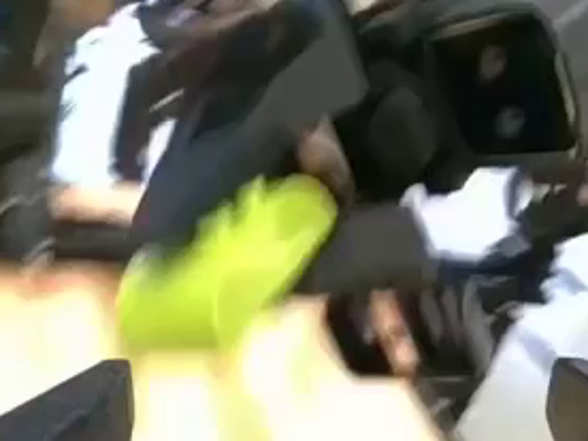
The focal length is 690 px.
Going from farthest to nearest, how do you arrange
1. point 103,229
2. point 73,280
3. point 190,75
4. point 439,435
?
point 103,229 → point 73,280 → point 439,435 → point 190,75

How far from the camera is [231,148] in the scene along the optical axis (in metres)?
0.170

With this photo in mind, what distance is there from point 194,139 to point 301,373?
42.1 cm

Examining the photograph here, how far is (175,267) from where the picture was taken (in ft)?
0.512

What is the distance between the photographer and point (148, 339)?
0.514ft

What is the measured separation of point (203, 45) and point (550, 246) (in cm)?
67.2

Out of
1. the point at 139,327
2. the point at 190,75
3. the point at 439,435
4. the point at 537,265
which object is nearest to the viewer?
the point at 139,327

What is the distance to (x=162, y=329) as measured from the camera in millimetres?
155

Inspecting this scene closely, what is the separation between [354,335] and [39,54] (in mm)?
382

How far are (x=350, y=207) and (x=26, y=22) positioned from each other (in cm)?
38.7

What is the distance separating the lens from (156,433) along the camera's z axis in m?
0.465

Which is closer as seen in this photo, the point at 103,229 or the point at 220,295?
the point at 220,295

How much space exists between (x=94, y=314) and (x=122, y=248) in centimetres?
8.7

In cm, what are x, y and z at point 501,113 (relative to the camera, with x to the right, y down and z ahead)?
(6.1, -3.1, 20.5)

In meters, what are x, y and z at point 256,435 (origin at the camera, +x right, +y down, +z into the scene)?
(-0.027, 0.156, 0.491)

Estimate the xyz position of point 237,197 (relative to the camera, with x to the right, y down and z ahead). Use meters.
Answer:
(-0.014, -0.005, 0.170)

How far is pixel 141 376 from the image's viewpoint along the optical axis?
516 mm

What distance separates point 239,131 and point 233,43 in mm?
30

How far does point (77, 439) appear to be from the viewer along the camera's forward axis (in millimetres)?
81

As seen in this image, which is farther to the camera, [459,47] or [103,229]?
[103,229]

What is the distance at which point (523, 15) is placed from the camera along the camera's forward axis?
0.188 metres

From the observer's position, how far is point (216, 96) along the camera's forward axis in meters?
0.190

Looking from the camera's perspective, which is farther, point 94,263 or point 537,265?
point 537,265
